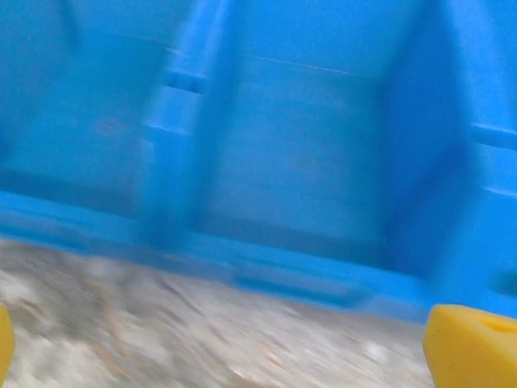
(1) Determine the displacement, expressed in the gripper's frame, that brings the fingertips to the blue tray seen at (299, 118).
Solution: It's 6.8 centimetres to the right, 3.6 centimetres down and 26.2 centimetres forward.
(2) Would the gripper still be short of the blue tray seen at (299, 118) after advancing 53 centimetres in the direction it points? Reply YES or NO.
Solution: NO.
